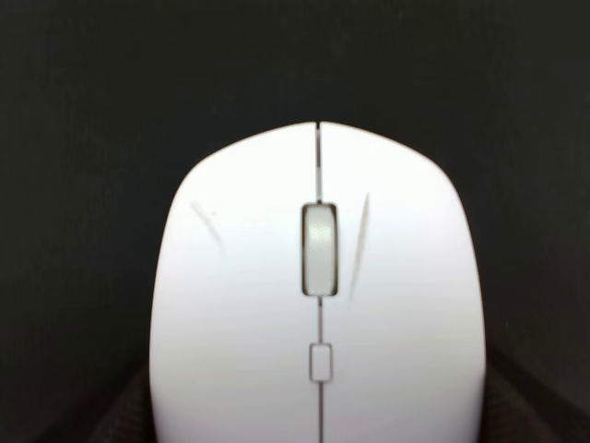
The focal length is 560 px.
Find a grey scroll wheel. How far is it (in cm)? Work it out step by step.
Location: (320, 226)
Endpoints: (319, 204), (319, 295)
Apparent size = 295 − 204 = 91 px
Actual size ≈ 1.6 cm
Depth = focal length × actual size / apparent size = 560 × 1.6 / 91 = 9.8 cm
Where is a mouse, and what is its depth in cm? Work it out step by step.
Location: (318, 316)
Endpoints: (155, 282), (478, 282)
Apparent size = 478 − 155 = 323 px
Actual size ≈ 5.8 cm
Depth = focal length × actual size / apparent size = 560 × 5.8 / 323 = 10.1 cm
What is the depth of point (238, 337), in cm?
9.6
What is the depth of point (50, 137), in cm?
10.7
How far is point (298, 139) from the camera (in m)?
0.103
